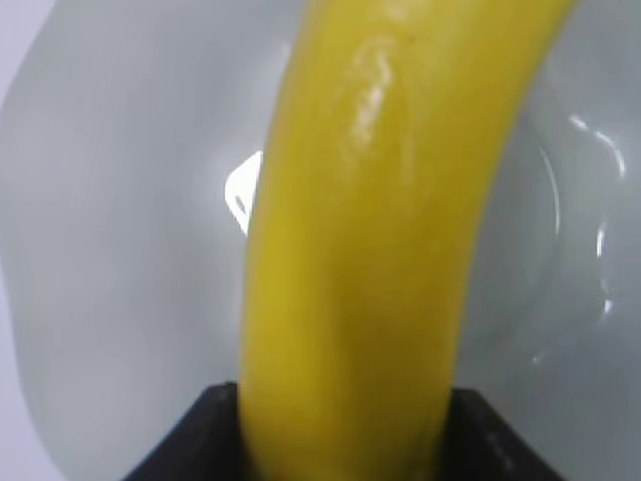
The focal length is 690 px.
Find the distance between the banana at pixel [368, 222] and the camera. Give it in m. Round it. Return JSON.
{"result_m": 0.09}
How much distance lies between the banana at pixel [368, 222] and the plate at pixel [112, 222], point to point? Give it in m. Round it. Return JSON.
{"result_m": 0.13}
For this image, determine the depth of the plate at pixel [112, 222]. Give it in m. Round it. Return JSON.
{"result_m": 0.20}
